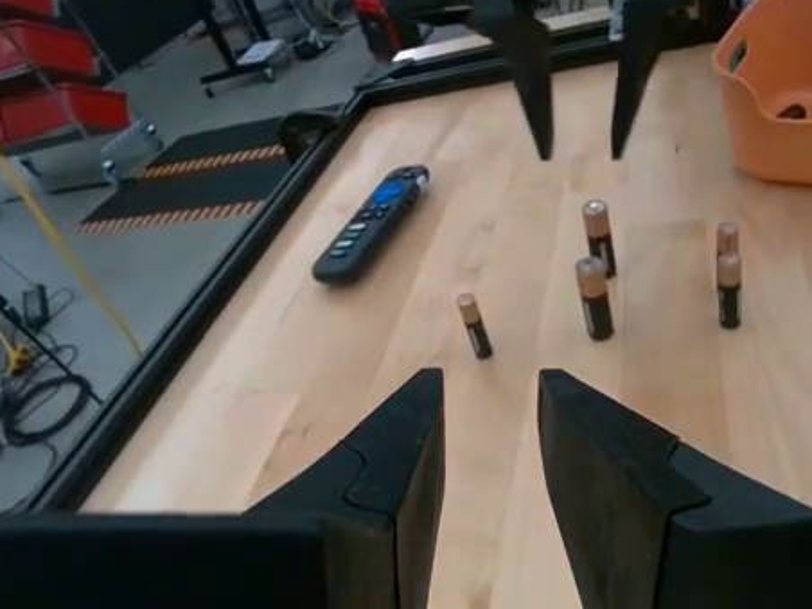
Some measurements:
> For the black-and-copper battery at (591, 266) to have a smaller x coordinate than the dark battery at (730, 259), which way must the x-axis increase across the image: right or left?
right
> Suppose the dark battery at (730, 259) is to be moved into the black remote's column of the photo. Is the needed shift toward the left?
yes
> Would it be wrong to deny that the black-and-copper battery at (591, 266) is to the right of the black remote, from the camera's perspective?
yes
> Towing the dark battery at (730, 259) and the black remote away from the lens together, is the black remote the trailing one?
no
> Rebuilding this photo as paper cutout layers, should the dark battery at (730, 259) be placed in front of the black remote?
yes
